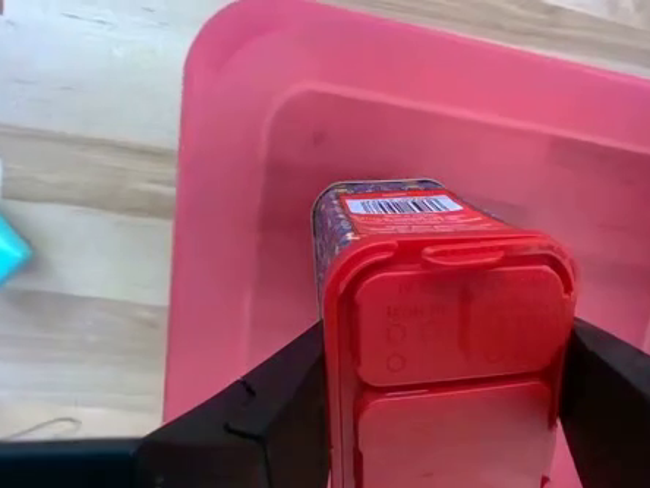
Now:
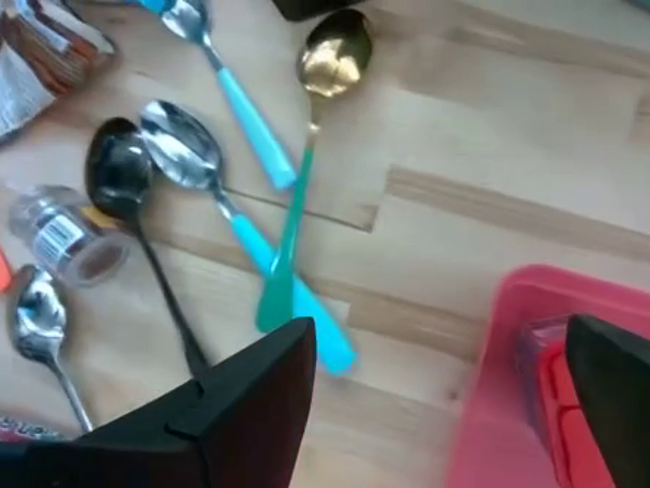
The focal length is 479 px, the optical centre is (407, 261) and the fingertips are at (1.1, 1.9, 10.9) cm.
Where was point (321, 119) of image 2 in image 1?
out of view
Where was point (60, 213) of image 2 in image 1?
out of view
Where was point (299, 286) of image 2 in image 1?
out of view
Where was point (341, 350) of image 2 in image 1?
out of view
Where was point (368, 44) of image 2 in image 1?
out of view
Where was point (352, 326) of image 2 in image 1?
[17, 199]
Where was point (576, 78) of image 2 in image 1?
out of view
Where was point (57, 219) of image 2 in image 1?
out of view
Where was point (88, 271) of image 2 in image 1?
out of view
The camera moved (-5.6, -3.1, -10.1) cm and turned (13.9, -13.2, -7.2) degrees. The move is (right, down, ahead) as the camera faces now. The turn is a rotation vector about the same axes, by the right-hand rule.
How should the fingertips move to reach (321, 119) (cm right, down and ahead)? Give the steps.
Same point in image 1: out of view, so can't triangulate
Depth ≈ 28.8 cm
Right of the camera = (x − centre x) × depth ÷ focal length = (321 − 407) × 28.8 ÷ 479 = -5.2 cm
Down from the camera = (y − centre y) × depth ÷ focal length = (119 − 261) × 28.8 ÷ 479 = -8.5 cm
From the fingertips = (right, down, depth) − fingertips = (-5.2, -8.5, 28.8) − (1.1, 1.9, 10.9) = (-6.3, -10.4, 17.9) cm
Would closing now pinch that exact spot? no
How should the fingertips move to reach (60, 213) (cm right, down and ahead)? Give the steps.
Same point in image 1: out of view, so can't triangulate
Depth ≈ 26.5 cm
Right of the camera ≈ -19.4 cm
Down from the camera ≈ -2.7 cm
From the fingertips = (right, down, depth) − fingertips = (-19.4, -2.7, 26.5) − (1.1, 1.9, 10.9) = (-20.5, -4.6, 15.6) cm
Would closing now pinch that exact spot? no
